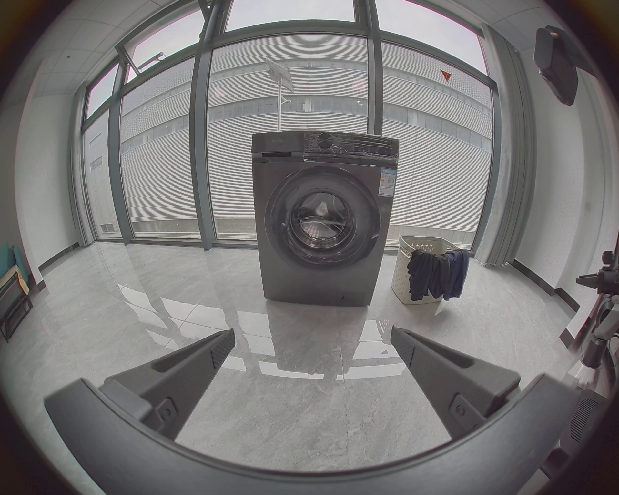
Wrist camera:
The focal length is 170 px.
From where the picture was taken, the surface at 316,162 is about 59cm away.
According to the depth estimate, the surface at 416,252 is 75cm from the camera.
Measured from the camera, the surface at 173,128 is 113cm away.
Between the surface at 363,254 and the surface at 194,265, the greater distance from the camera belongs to the surface at 194,265.
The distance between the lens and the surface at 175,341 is 59cm.
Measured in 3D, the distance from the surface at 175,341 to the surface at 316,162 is 101cm.
